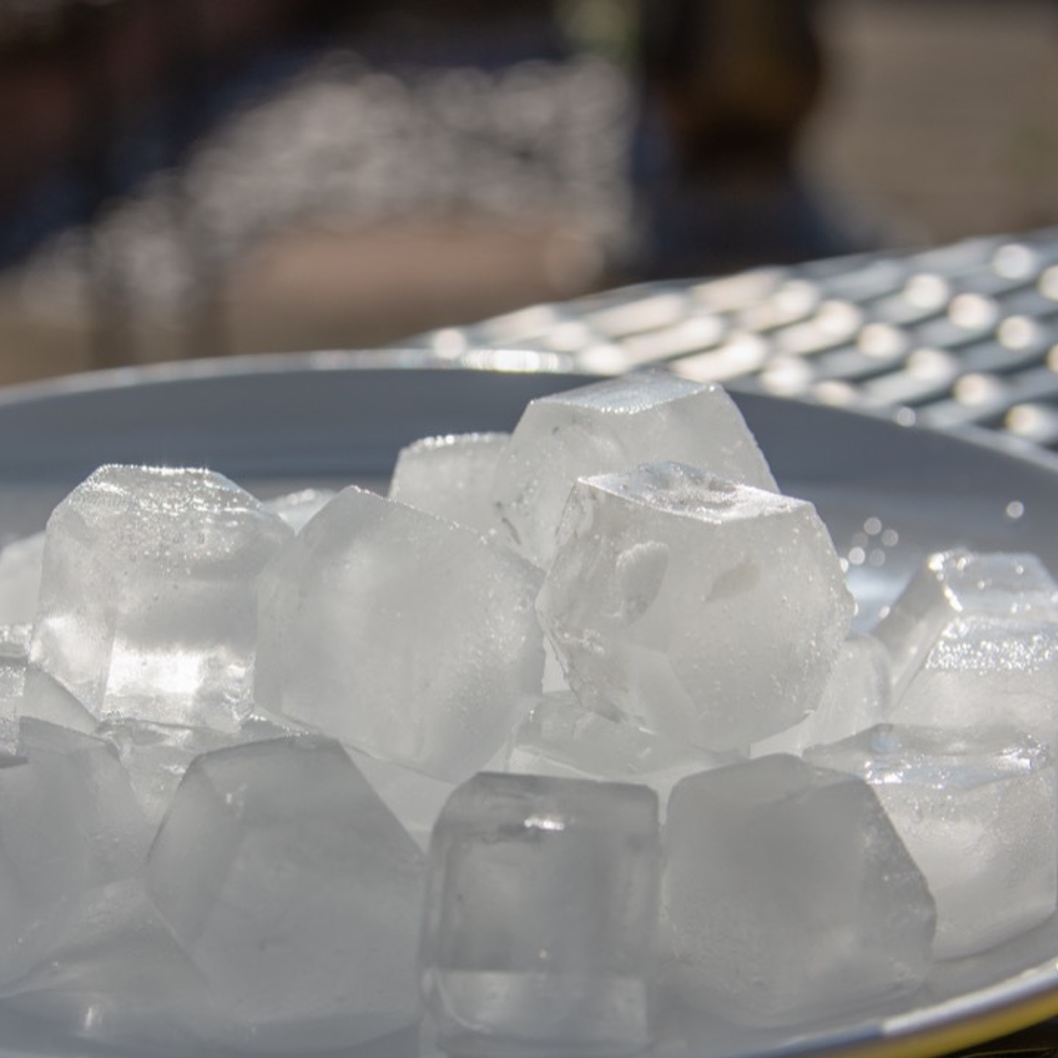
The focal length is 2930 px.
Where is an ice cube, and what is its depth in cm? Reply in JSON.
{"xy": [695, 603], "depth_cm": 34.1}
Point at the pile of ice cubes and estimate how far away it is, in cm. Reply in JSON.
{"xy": [446, 745], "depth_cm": 33.9}
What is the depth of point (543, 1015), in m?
0.302
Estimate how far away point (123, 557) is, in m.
0.363
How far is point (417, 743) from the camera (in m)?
0.338
